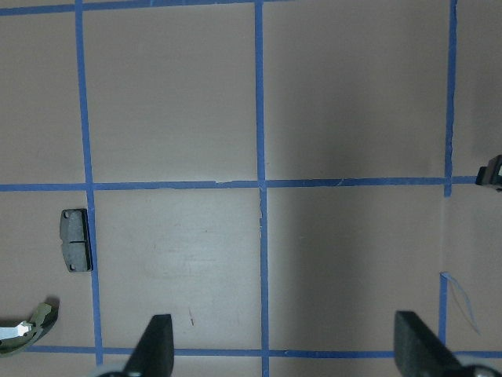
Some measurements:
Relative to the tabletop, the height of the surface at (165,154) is 0.0 cm.
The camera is 48.7 cm above the tabletop.
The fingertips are 33.3 cm off the tabletop.
